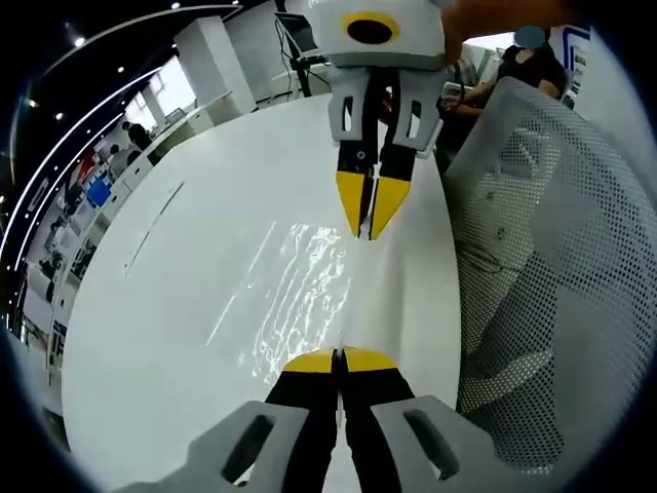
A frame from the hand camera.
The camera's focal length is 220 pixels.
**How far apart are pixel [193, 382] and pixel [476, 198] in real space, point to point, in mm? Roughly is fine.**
377

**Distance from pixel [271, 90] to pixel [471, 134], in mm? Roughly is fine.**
4819

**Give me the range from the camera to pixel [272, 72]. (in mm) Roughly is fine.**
3161

